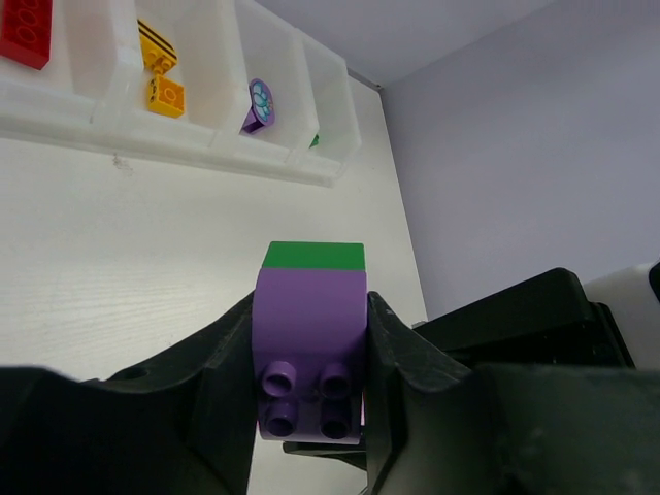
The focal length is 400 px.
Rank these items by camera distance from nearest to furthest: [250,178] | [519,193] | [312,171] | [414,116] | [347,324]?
1. [347,324]
2. [250,178]
3. [312,171]
4. [519,193]
5. [414,116]

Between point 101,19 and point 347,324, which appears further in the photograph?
point 101,19

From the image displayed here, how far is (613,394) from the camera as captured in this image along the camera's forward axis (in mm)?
32

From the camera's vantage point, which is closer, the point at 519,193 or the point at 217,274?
the point at 217,274

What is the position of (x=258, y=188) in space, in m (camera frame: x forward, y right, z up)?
(0.521, -0.087, 0.085)

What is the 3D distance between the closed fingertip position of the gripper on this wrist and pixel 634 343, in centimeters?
12.3

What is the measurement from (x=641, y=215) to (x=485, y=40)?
44.1cm

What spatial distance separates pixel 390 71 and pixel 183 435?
93.1 cm

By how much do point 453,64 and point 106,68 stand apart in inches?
28.80

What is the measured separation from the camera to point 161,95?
15.94 inches

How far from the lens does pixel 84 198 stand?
0.343 metres

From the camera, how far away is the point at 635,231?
676mm

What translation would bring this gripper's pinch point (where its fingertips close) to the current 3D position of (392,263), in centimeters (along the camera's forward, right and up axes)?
(62.0, 13.2, -0.2)

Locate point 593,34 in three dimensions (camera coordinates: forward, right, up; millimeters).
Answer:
(697, 468, 383)

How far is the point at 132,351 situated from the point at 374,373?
12.58 inches

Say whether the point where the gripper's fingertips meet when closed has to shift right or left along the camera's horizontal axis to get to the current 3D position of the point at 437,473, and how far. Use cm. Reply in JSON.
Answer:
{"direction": "right", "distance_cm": 2.0}

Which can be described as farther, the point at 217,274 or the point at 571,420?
the point at 217,274

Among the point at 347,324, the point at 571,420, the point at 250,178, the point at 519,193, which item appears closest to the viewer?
the point at 571,420

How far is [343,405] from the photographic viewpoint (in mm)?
111

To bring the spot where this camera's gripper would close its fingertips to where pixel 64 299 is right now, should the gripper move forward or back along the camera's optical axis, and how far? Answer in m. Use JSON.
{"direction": "forward", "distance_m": 0.166}

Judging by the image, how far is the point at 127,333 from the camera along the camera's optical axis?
34.9 centimetres

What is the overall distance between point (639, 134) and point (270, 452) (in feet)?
2.474

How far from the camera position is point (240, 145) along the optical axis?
452 mm

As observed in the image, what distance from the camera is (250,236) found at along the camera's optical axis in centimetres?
49.1

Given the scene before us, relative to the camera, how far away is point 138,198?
385mm

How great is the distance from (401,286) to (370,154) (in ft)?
0.878

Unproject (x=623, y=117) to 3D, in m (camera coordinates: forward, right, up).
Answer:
(0.678, 0.506, 0.233)
